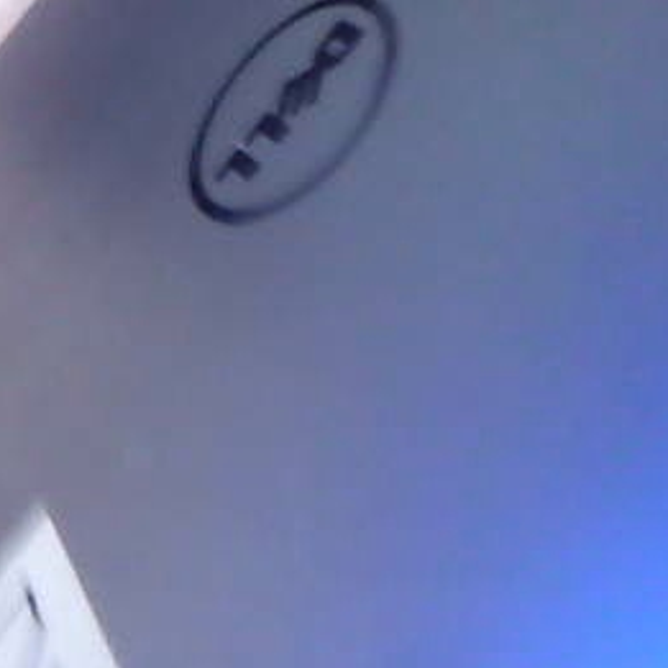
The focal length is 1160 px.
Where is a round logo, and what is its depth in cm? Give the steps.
Location: (290, 111)
Edge pixels: (211, 214), (377, 0)
Span in pixels = sqrt((377 - 211)**2 + (214 - 0)**2) = 271 px
Physical span ~ 3.8 cm
Distance from the camera = focal length * physical span / span in pixels = 1160 * 3.8 / 271 = 16.3 cm
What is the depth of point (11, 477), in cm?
16.4
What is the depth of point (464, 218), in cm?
12.5
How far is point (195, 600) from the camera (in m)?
0.124
